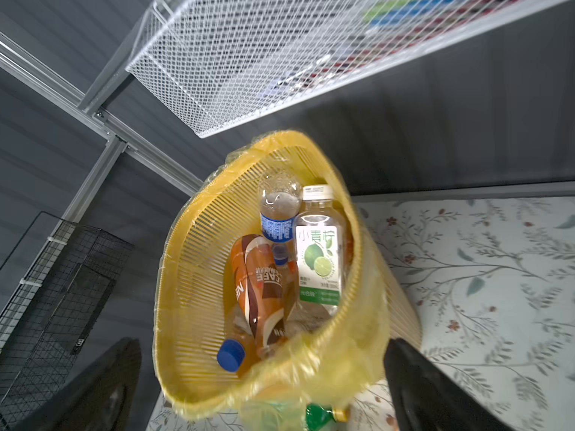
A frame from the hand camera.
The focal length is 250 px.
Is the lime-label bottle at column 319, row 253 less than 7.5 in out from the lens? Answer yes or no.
No
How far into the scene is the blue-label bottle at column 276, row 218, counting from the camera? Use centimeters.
33.8 cm
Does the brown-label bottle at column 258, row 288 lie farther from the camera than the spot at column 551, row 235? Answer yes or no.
No
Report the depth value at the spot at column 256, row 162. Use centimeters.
34.0 cm
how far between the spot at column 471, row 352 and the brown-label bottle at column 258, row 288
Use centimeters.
29.7 cm
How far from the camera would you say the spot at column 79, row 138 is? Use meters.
0.554 m
